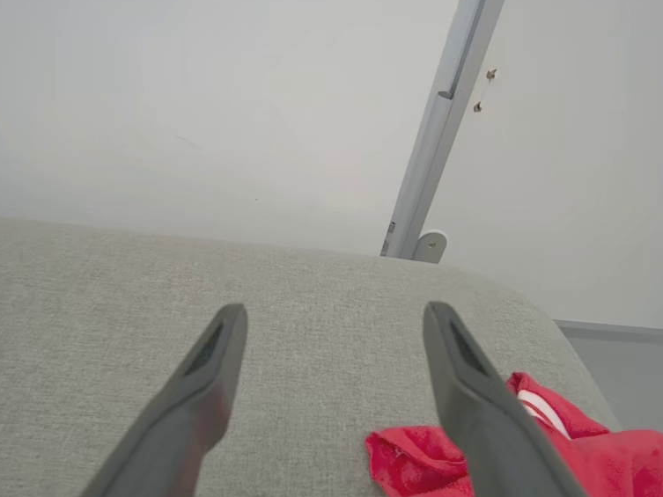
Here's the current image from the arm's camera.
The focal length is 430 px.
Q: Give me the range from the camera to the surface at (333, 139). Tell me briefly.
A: 51.9 cm.
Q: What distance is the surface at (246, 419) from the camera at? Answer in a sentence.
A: The depth is 26.3 cm.
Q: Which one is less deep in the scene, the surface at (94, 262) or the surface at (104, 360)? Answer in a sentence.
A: It looks like the surface at (104, 360) is nearer.
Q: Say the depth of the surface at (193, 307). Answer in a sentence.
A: That's 32.7 cm.
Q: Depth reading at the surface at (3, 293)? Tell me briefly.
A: Looks like 30.2 cm.
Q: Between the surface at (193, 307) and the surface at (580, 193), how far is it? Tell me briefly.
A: About 59.9 cm.
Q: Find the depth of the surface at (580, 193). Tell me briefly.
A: Maybe 66.2 cm.
